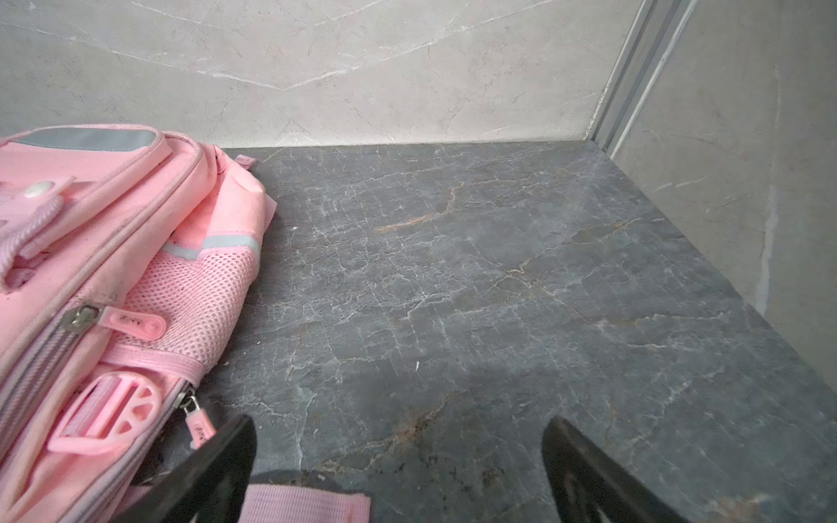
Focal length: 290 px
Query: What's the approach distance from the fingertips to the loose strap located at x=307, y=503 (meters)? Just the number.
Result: 0.018
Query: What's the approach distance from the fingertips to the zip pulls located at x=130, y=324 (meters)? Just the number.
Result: 0.065
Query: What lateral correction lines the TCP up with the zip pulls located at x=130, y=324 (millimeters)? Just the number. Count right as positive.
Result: -151
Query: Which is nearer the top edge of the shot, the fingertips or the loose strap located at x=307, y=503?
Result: the fingertips
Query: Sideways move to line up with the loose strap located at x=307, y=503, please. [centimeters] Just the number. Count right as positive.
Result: -4.9
